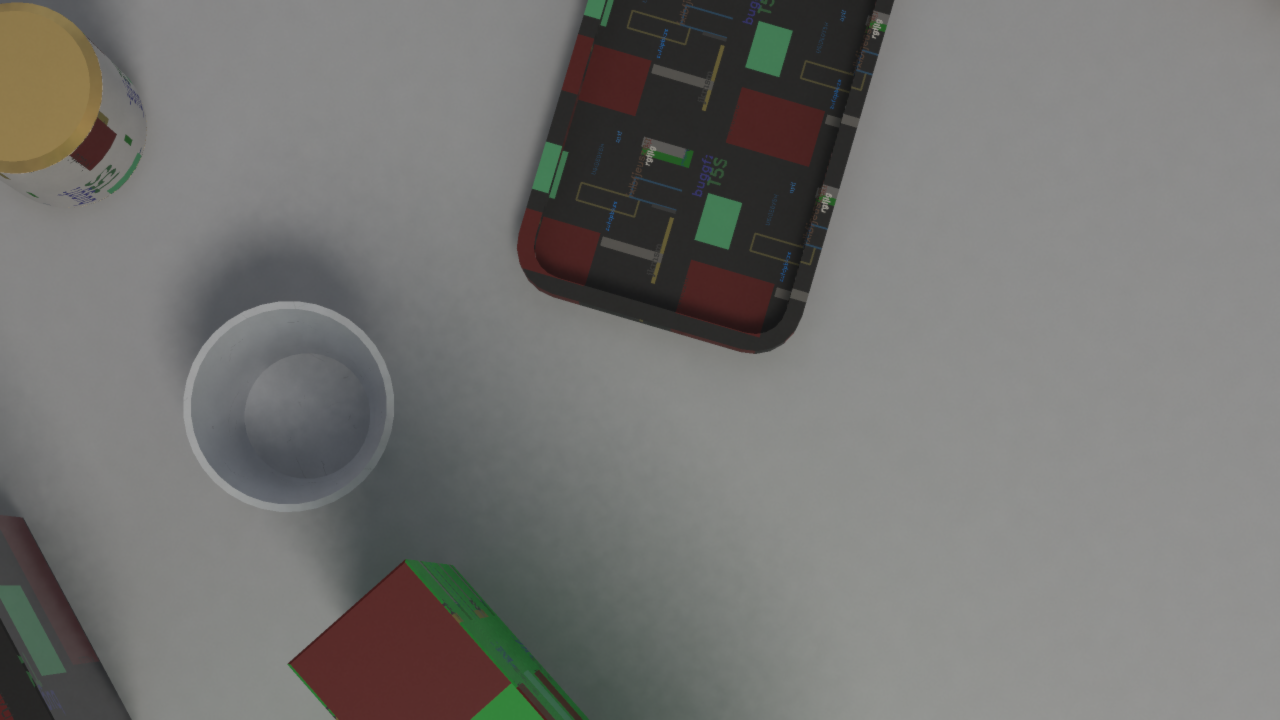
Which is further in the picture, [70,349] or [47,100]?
[70,349]

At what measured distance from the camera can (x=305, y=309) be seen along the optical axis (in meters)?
1.29

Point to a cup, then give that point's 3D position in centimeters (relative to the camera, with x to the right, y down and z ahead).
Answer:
[288, 406], at (-14.6, 1.9, 136.1)

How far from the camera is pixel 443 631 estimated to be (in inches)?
42.63

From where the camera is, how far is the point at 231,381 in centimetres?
133.4

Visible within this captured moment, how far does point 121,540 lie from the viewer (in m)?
1.36

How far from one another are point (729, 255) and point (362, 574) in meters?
0.20

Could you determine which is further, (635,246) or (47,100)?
(635,246)

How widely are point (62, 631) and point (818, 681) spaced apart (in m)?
0.31

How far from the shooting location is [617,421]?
53.73 inches

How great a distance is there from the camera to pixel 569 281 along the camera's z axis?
1.35 metres

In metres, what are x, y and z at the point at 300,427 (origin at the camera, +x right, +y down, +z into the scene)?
(-0.141, 0.028, 1.360)

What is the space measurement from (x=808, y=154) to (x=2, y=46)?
33.6cm

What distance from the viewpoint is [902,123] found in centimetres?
137.3

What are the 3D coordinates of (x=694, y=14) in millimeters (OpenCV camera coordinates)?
(23, -145, 1373)

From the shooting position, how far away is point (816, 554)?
136.1 centimetres

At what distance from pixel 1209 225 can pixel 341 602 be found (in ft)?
1.29
